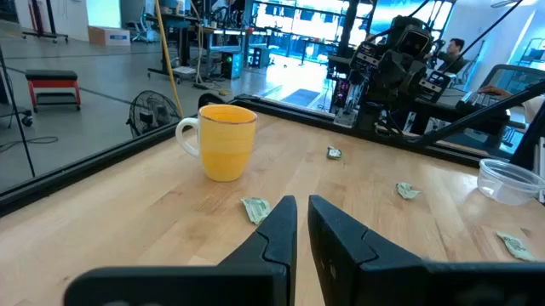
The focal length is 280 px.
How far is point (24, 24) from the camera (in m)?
4.837
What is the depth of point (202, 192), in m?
0.396
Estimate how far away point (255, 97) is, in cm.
86.4
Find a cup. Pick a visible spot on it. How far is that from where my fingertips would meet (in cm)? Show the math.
Where the fingertips would meet: at (300, 204), depth ≈ 11.0 cm
Cup: at (224, 123), depth ≈ 37.6 cm
Forward = object depth − fingertip depth = 37.6 − 11.0 = 26.6 cm
Right of the fingertips ≈ -7.9 cm
Down from the fingertips ≈ -6.3 cm
Straight-line distance = √(forward² + right² + down²) = √(26.6² + (-7.9)² + (-6.3)²) = 28.5 cm
